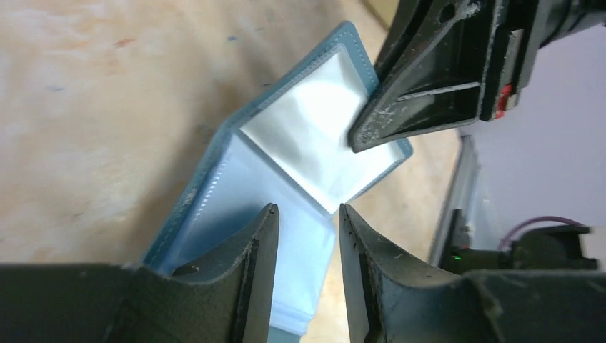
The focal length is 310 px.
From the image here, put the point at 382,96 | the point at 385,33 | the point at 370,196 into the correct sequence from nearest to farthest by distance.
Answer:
1. the point at 382,96
2. the point at 370,196
3. the point at 385,33

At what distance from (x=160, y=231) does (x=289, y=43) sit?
0.16m

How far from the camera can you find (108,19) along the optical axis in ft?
0.42

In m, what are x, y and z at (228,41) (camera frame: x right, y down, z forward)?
(-0.046, -0.075, 0.178)

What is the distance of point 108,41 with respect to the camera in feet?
0.42

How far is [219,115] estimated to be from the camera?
0.17 metres

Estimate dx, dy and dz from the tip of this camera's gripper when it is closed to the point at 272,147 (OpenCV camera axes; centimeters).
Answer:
(-1.8, -3.1, 0.7)

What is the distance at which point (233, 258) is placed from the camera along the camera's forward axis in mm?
82

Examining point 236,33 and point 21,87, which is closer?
point 21,87

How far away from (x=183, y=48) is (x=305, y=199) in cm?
10.3

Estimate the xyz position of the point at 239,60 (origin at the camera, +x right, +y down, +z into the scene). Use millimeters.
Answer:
(-41, -66, 183)

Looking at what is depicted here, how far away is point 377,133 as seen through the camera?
6.82 inches

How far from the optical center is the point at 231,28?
181 millimetres

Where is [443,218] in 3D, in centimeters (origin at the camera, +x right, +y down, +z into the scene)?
(19.2, 6.6, 43.5)

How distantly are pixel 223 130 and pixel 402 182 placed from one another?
0.25 meters

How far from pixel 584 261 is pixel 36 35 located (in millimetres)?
440

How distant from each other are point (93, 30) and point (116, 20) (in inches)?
0.45

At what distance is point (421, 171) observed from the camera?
1.293ft

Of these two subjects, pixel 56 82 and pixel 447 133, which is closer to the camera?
pixel 56 82

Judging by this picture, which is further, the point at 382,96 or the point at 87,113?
the point at 382,96

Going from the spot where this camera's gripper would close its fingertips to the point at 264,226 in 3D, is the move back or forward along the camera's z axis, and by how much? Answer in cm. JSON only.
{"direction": "back", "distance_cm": 3.8}

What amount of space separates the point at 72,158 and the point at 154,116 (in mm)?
37

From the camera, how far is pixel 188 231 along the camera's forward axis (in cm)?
12.3

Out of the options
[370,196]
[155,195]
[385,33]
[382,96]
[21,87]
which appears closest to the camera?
[21,87]

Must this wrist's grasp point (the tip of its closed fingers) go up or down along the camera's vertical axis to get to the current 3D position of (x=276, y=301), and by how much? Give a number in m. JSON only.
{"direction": "down", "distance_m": 0.046}

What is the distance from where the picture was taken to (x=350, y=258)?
0.340 ft

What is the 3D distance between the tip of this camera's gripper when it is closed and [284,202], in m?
0.02
